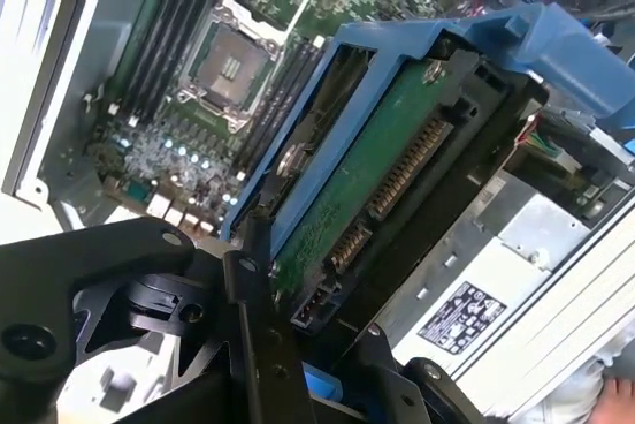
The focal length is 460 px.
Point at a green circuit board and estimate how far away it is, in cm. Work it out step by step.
Pixel: (405, 108)
Endpoints: (280, 290), (424, 82)
Apparent size = sqrt((424 - 280)^2 + (290 - 82)^2) = 253 px
True size ≈ 6.5 cm
Depth = focal length * true size / apparent size = 460 * 6.5 / 253 = 11.8 cm
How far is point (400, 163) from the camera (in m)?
0.105
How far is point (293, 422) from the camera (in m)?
0.075
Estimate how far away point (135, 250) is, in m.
0.098
